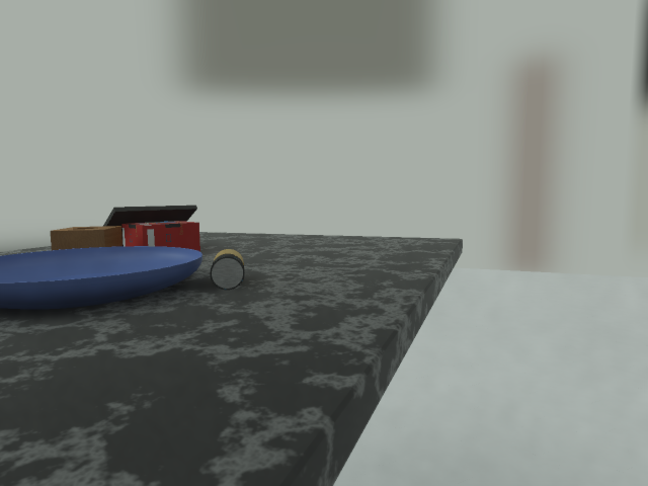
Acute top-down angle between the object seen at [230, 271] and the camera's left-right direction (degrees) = 79
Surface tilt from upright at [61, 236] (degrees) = 1
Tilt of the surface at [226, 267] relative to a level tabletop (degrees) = 90
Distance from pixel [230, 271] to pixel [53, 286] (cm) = 14.8
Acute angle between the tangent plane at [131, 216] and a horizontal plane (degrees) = 32
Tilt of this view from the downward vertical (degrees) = 84
